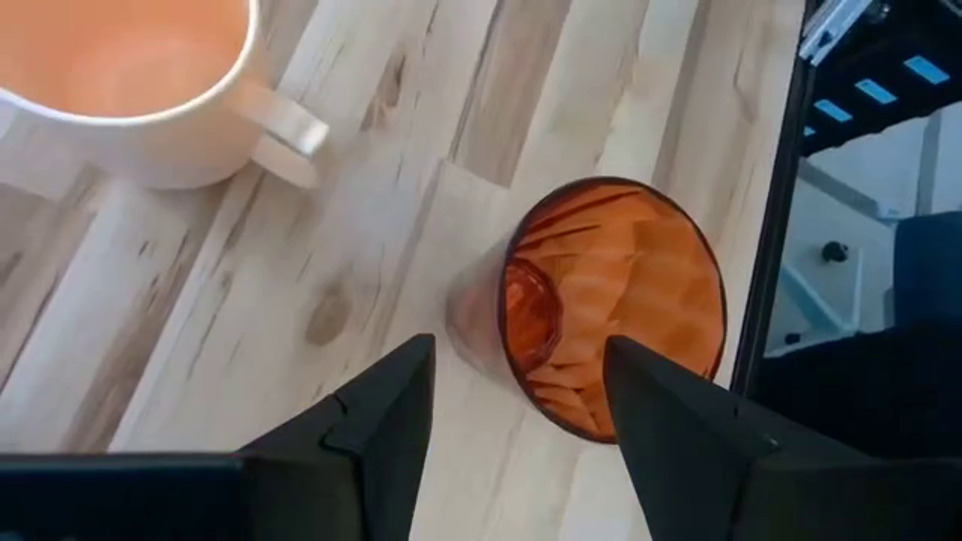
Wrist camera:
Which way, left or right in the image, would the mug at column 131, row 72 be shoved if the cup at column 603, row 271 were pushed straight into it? left
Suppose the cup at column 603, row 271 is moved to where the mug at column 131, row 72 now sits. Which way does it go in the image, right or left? left
